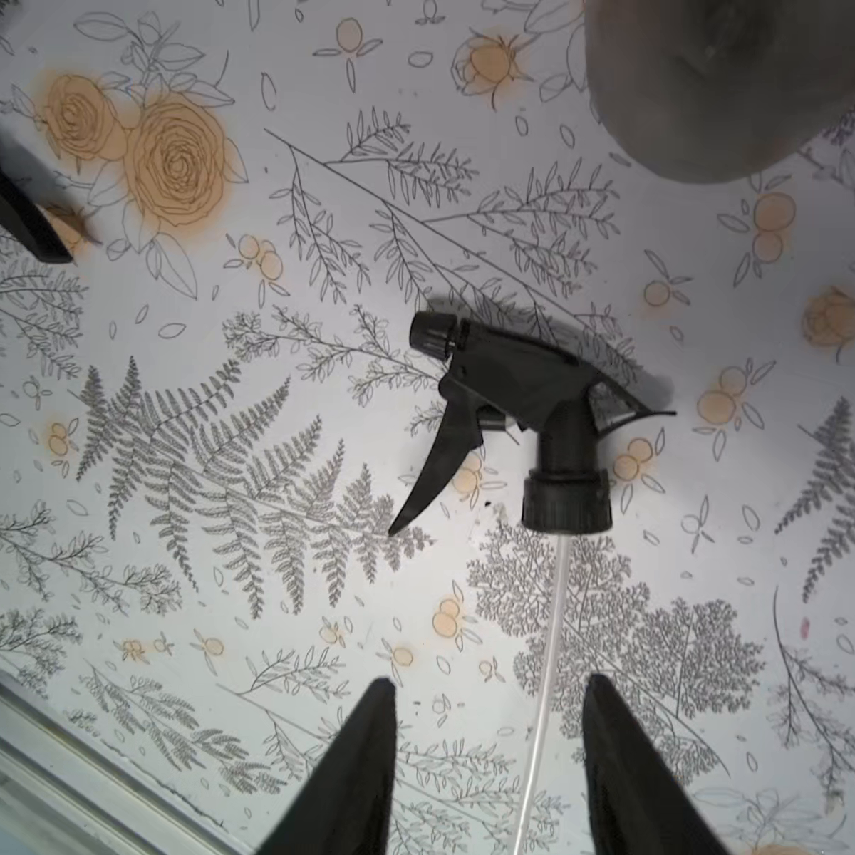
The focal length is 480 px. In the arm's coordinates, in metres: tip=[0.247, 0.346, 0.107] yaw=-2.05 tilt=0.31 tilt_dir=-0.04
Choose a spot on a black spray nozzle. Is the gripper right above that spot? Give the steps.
Black spray nozzle: pixel (512, 375)
Where the gripper would land: (519, 525)
Error right in the image ~ -0.002 m
Error up in the image ~ 0.055 m
Image right, in the arm's axes = (cos(yaw), sin(yaw)) = (cos(-2.05), sin(-2.05)) = (-0.461, -0.887)
Image up, in the arm's axes = (-sin(yaw), cos(yaw)) = (0.887, -0.461)
Move = error right * image right + error up * image up = -0.002 * (-0.461, -0.887) + 0.055 * (0.887, -0.461) = (0.050, -0.024) m
New position = tip + move = (0.247, 0.346) + (0.050, -0.024) = (0.297, 0.322) m
Length of the move = sqrt(0.050**2 + (-0.024)**2) = 0.055 m
Lined up (within 0.02 m)? 0.055 >= 0.02, so no
